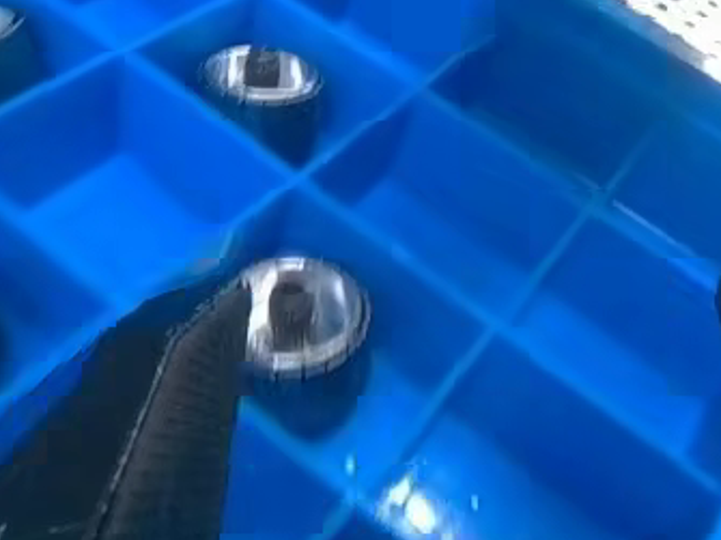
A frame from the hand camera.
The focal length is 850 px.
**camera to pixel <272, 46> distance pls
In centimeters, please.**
Approx. 25 centimeters.

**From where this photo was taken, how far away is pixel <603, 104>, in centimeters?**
Approx. 25 centimeters.

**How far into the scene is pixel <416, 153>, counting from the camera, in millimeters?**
Approx. 241 millimeters.

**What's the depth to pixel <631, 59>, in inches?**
Approx. 9 inches.

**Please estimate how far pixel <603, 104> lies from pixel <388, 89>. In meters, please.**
Approx. 0.07 meters.

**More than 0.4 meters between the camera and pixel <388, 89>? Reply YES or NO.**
NO.

